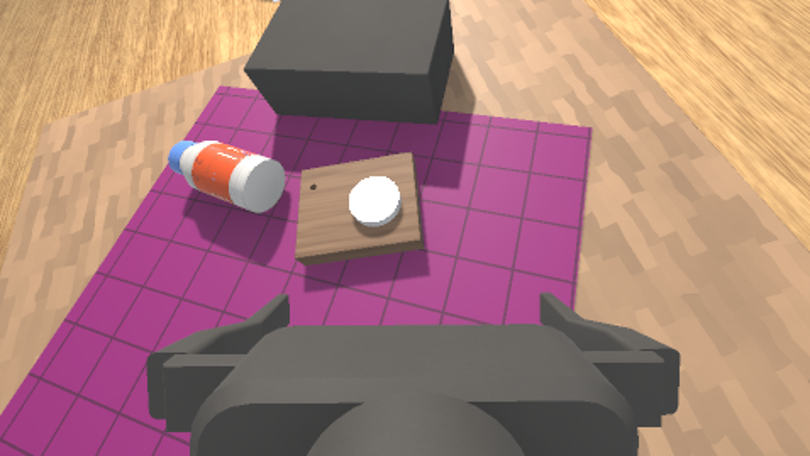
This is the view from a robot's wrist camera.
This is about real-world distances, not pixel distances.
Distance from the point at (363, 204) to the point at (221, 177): 11 centimeters
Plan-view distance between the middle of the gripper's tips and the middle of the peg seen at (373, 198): 10 centimeters
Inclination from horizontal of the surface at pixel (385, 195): 0°
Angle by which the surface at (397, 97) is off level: 90°
